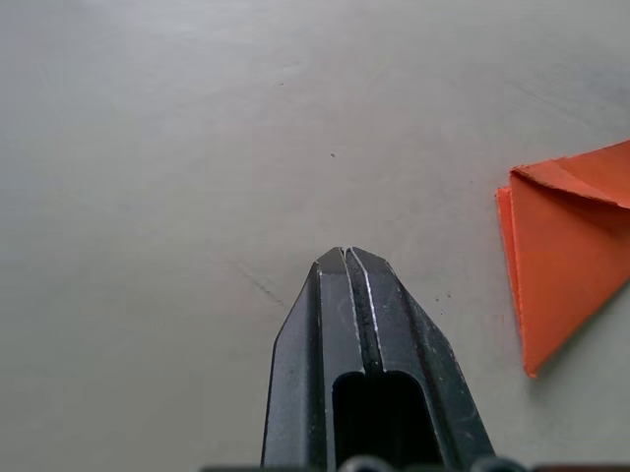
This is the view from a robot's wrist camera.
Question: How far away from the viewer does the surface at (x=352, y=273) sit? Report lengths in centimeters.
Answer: The depth is 8.0 cm.

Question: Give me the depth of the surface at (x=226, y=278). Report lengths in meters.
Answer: 0.098 m, roughly.

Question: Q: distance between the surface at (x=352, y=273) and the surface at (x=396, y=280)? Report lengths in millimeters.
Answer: The distance is about 9 mm.

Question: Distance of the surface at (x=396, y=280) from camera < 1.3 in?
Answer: No.

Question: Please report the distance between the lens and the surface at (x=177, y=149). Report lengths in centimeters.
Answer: Roughly 11.5 cm from the viewpoint.

